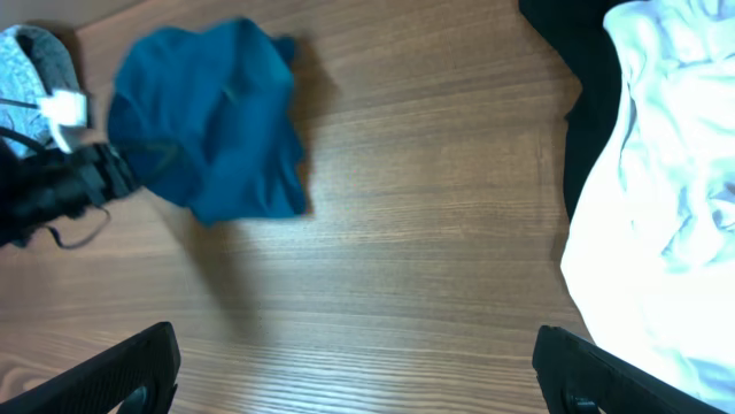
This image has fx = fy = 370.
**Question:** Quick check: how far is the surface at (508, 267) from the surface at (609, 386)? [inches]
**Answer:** roughly 12.5 in

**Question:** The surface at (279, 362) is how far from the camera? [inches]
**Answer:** roughly 18.5 in

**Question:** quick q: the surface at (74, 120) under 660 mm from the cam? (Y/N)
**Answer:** Y

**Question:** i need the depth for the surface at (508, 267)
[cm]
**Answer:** roughly 36.9 cm

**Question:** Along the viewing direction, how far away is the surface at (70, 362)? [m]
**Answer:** roughly 0.627 m

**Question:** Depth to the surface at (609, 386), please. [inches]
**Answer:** roughly 2.7 in

